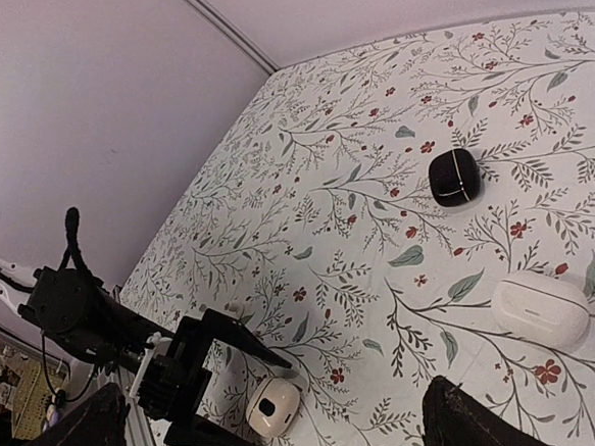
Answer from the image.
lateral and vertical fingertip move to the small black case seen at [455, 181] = 5.9 in to the right and 0.5 in up.
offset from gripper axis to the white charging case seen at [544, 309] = 6.1 in to the right and 0.8 in down.
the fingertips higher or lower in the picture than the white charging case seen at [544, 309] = Lower.
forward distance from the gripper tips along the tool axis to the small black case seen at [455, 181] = 7.1 in.
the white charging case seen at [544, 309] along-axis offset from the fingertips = 2.1 in.
